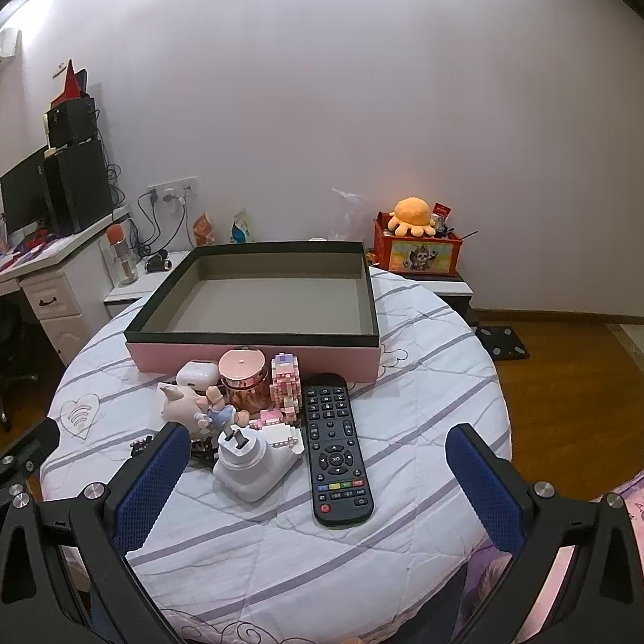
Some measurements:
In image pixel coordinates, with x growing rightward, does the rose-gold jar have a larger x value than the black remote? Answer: No
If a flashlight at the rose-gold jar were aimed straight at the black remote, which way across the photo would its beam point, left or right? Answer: Right
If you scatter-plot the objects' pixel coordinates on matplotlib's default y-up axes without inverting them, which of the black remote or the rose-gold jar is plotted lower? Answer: The rose-gold jar
